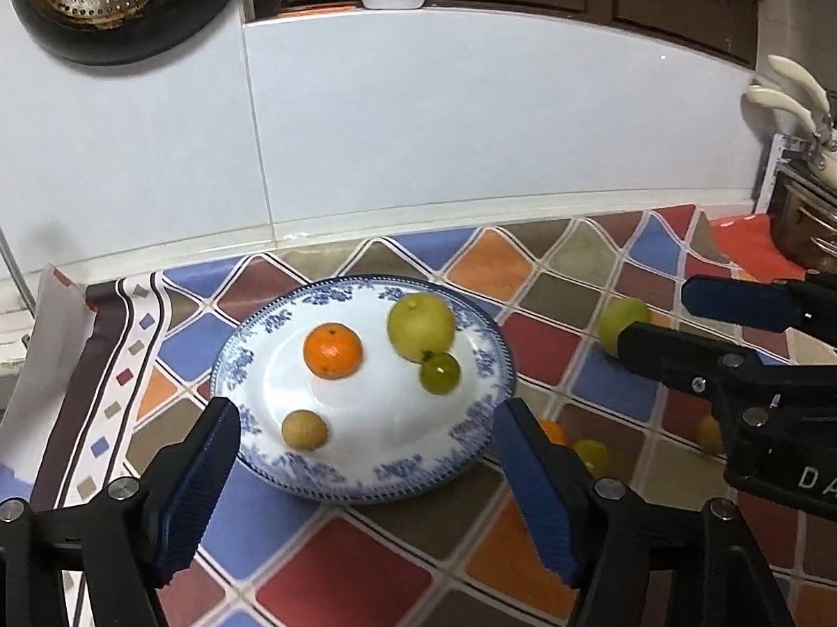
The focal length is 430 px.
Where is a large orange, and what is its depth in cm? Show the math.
Position in the image: (334, 352)
Edge pixels: (303, 351), (362, 351)
Size in the image = 362 − 303 = 59 px
Actual size ≈ 4.1 cm
Depth = focal length × actual size / size in the image = 430 × 4.1 / 59 = 29.9 cm
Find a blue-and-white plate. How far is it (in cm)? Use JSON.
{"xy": [400, 440], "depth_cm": 25.6}
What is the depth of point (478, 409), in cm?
26.3
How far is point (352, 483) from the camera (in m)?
0.224
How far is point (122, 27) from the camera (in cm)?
23.6
